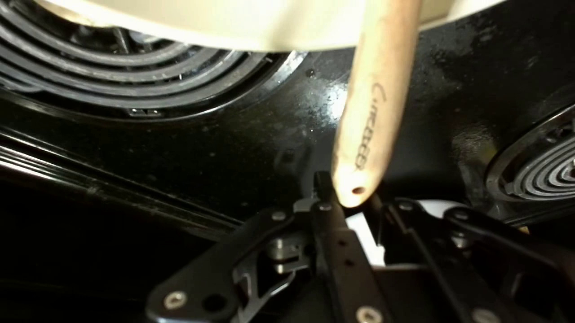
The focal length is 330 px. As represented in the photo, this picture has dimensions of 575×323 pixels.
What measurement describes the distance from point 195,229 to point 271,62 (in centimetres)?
22.4

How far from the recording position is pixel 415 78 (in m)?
0.234

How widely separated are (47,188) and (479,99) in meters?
0.346

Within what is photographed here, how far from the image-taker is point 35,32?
0.160m

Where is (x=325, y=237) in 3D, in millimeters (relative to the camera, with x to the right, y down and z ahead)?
(11, 23, 101)

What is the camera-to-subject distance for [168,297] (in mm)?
83

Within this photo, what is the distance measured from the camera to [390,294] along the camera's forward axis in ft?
0.279

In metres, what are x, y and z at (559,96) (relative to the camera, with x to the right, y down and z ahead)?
(0.218, -0.053, 0.267)

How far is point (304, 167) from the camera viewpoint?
0.318 m

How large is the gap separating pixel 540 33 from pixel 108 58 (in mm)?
263

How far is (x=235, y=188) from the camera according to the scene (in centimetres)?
33.4

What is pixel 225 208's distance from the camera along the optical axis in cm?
36.8

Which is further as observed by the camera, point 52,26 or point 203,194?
point 203,194

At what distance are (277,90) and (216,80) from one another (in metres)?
0.044

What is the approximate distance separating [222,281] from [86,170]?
240 mm

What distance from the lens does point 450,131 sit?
11.58 inches

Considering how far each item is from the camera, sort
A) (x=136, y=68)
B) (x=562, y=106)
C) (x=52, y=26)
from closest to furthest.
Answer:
1. (x=52, y=26)
2. (x=136, y=68)
3. (x=562, y=106)

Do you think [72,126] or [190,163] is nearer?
[72,126]

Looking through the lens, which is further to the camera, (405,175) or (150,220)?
(405,175)

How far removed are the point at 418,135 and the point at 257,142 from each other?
0.471ft

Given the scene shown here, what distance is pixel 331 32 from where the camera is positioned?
0.391ft

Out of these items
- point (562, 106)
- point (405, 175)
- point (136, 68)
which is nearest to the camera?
point (136, 68)

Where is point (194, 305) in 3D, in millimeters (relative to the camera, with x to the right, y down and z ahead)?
(-23, 35, 81)
